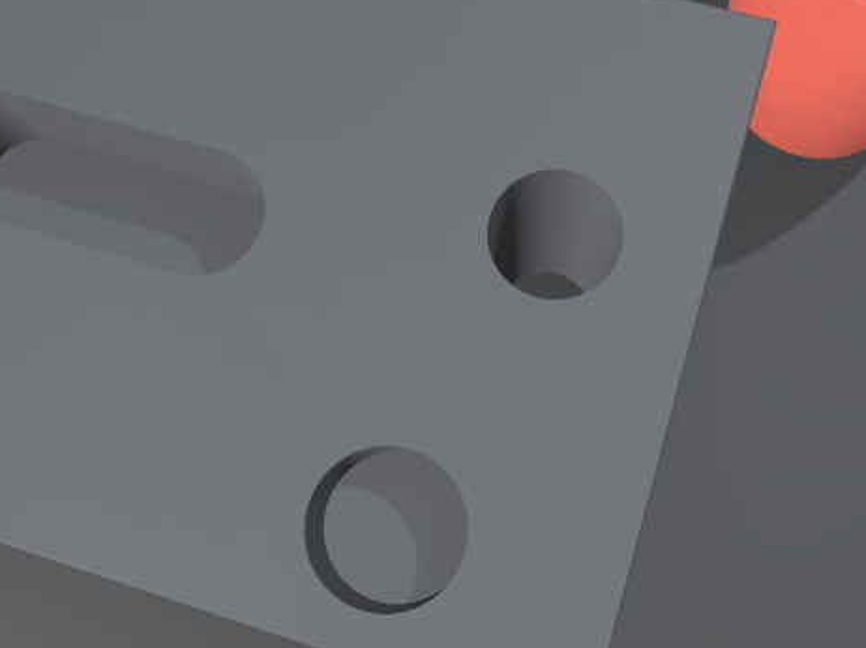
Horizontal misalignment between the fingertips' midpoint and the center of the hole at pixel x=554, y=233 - 2.8 inches
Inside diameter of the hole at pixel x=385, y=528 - 1.2 inches
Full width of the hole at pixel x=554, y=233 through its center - 1.0 inches
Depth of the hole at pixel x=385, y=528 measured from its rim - 0.6 inches
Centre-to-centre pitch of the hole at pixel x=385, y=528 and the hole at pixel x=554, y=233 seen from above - 2.4 inches
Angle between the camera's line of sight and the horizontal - 78 deg
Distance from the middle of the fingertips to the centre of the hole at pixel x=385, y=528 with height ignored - 0.7 inches
